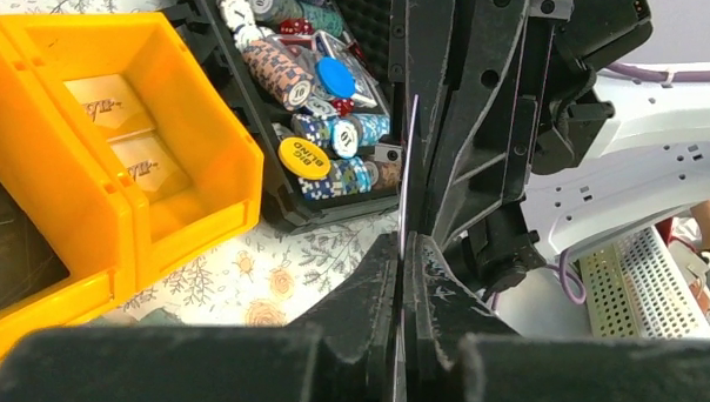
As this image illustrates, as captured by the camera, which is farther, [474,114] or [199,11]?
[199,11]

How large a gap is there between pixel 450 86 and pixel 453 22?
0.088ft

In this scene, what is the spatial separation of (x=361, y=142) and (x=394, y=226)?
0.125m

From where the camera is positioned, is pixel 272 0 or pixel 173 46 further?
pixel 272 0

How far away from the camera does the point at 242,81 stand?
0.475 metres

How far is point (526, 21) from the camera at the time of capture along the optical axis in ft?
0.665

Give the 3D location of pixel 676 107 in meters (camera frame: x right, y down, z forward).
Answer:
(0.233, -0.068, 0.339)

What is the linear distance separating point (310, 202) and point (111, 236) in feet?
0.598

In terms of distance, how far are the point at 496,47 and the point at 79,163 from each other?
0.800 feet

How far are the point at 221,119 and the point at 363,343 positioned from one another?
0.359 meters

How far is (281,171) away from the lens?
0.453 metres

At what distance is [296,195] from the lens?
1.483 feet

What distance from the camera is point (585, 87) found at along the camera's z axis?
0.303m

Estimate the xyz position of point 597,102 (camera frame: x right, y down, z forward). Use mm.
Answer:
(168, -68, 331)

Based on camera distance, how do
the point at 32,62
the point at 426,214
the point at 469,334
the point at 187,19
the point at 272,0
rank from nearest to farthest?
the point at 469,334 < the point at 426,214 < the point at 32,62 < the point at 187,19 < the point at 272,0

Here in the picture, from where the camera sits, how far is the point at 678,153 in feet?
1.447

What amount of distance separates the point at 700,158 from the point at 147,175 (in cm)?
48.1

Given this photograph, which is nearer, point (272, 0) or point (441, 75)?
point (441, 75)

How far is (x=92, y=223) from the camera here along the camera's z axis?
319 mm

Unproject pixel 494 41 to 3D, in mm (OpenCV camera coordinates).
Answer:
(56, -64, 195)

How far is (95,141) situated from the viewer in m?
0.316

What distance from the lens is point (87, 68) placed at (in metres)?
0.401

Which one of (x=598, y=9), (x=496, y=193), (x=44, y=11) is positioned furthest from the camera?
(x=44, y=11)
